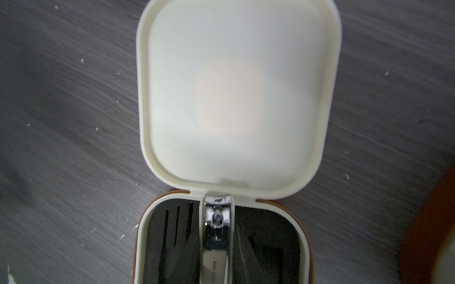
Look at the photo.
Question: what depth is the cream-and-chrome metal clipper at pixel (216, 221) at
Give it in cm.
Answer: Approx. 7.7 cm

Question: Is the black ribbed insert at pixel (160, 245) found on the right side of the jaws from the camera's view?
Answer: Nope

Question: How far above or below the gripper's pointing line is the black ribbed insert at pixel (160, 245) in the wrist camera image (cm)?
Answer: 2.5 cm down

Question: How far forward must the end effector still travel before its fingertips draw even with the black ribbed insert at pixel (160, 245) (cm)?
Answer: Approx. 0.9 cm

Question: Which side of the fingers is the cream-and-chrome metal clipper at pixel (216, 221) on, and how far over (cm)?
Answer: 0.3 cm left

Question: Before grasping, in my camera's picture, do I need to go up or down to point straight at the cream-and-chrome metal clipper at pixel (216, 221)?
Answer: Up

